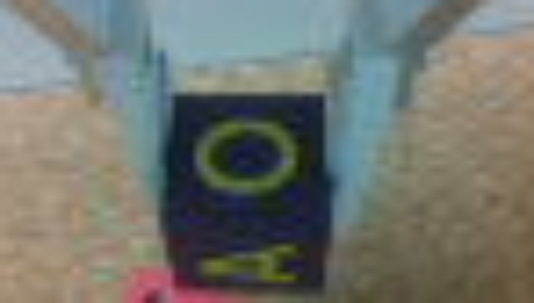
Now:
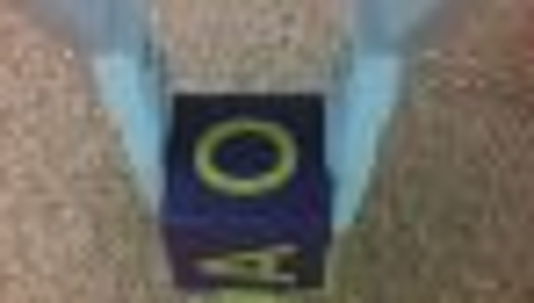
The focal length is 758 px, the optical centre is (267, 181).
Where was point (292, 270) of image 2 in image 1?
moved
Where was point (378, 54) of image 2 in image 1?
moved
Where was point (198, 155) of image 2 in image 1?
moved
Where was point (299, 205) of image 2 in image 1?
moved
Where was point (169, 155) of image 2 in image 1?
moved
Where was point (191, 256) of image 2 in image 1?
moved
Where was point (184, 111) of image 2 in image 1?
moved
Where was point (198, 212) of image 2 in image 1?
moved
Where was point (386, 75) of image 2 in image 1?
moved
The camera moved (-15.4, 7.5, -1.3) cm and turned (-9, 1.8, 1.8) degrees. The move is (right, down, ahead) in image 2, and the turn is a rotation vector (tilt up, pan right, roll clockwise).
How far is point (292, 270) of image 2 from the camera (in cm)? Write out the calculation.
Same point in image 1: it moved, so can't triangulate
Depth by eye ≈ 18.3 cm
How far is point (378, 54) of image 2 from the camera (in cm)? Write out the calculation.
Same point in image 1: it moved, so can't triangulate
Depth by eye ≈ 13.8 cm
